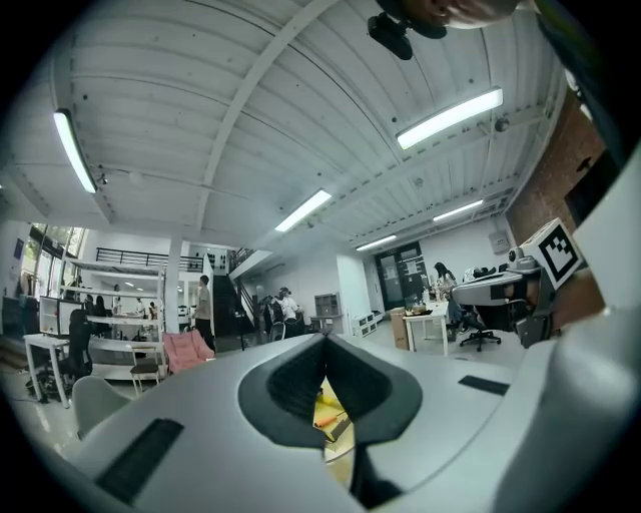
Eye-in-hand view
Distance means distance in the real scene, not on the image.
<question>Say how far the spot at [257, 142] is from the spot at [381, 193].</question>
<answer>Approximately 219.6 cm.</answer>
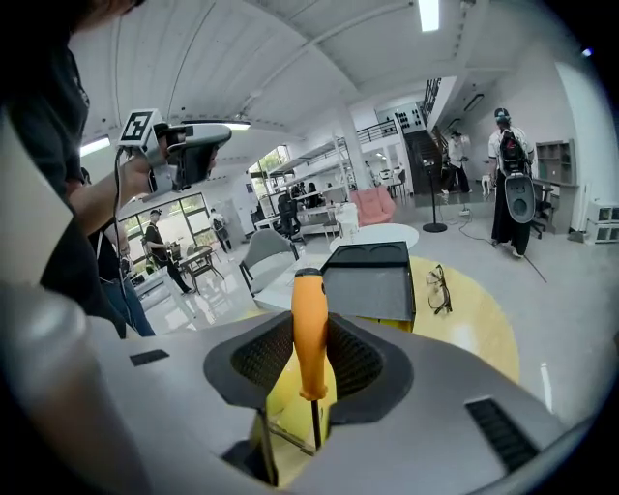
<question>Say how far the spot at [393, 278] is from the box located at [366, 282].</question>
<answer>Approximately 5.3 cm.</answer>
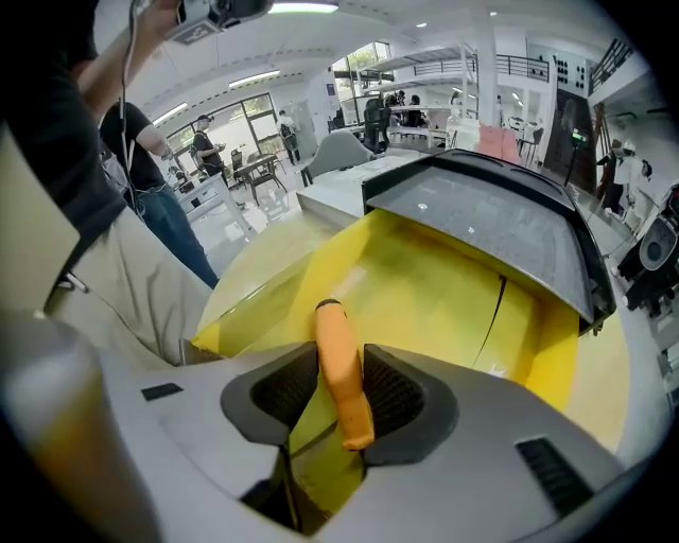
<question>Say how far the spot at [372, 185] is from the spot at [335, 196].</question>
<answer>Approximately 10.6 cm.</answer>
